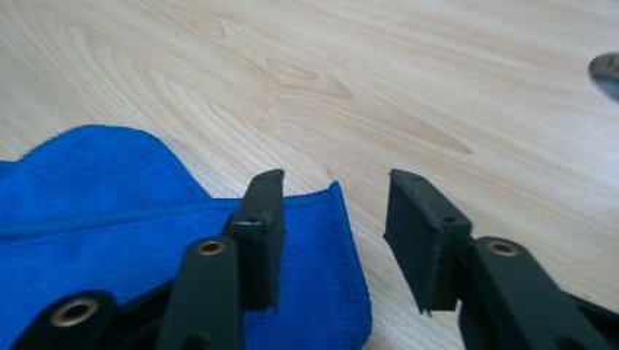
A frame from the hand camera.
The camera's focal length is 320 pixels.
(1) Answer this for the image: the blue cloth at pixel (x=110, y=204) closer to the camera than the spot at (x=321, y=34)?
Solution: Yes.
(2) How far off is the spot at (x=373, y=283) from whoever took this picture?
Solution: 5.2 in.
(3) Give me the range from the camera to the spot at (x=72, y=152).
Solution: 5.5 in.
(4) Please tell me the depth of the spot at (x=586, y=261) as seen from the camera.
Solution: 5.3 in.
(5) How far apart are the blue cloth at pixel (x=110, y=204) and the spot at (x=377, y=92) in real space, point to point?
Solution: 5.7 in.
